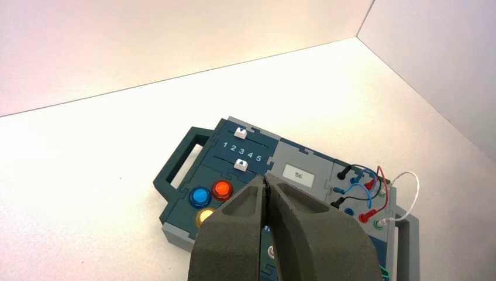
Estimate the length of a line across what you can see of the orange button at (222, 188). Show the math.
True size ≈ 3.0 cm
Opposite edges: (214, 197), (229, 182)
Apparent size = sqrt((229 - 214)^2 + (197 - 182)^2) = 21 px
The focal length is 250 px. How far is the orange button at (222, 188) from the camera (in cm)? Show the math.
Distance from the camera = focal length * true size / apparent size = 250 * 3.0 / 21 = 35.7 cm
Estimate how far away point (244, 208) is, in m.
0.09
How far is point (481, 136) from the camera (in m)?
0.60
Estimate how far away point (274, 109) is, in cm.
59.9
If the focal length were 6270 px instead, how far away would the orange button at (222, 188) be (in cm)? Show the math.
Distance from the camera = focal length * true size / apparent size = 6270 * 3.0 / 21 = 895.7 cm
